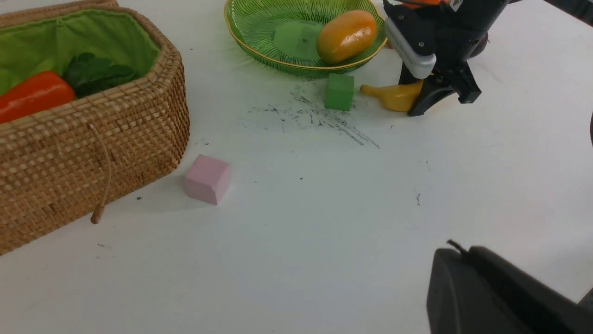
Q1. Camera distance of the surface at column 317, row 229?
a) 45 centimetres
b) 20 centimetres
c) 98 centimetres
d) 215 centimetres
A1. a)

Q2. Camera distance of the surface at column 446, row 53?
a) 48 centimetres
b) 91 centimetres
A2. a)

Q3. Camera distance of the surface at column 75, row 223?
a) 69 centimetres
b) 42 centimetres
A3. b)

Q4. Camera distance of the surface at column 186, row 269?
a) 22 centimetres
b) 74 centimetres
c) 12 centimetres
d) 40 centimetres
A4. d)

